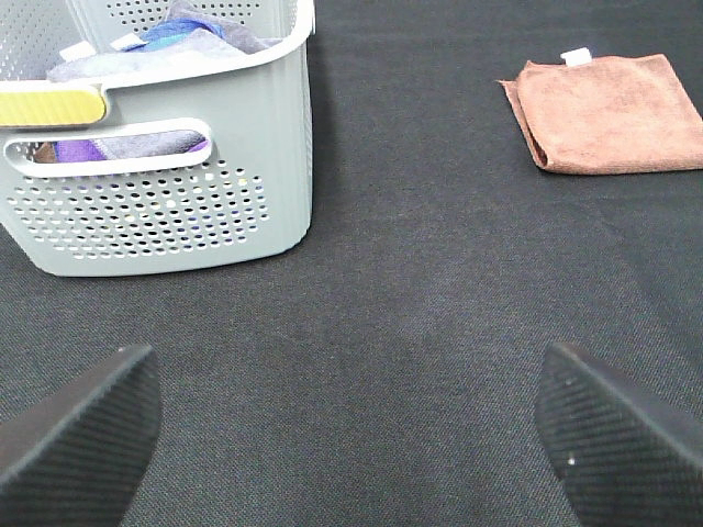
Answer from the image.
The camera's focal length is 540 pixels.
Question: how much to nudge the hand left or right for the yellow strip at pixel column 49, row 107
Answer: 15.5 centimetres left

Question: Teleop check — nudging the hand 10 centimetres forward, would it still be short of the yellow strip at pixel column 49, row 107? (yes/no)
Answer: Yes

